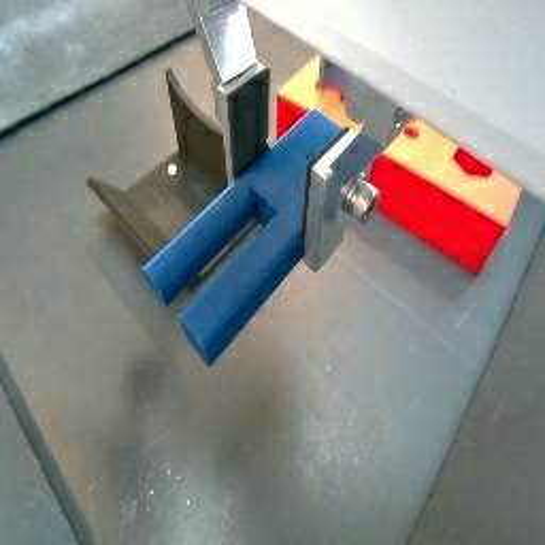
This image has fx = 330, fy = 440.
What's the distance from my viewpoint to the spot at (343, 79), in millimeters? 338 millimeters
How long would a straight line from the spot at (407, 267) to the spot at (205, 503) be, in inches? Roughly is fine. 9 inches
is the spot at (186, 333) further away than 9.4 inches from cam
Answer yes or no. no
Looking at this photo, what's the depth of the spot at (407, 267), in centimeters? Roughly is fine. 30 centimeters
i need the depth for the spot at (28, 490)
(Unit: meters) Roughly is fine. 0.20 meters
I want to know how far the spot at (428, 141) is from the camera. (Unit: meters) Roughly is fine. 0.31 meters
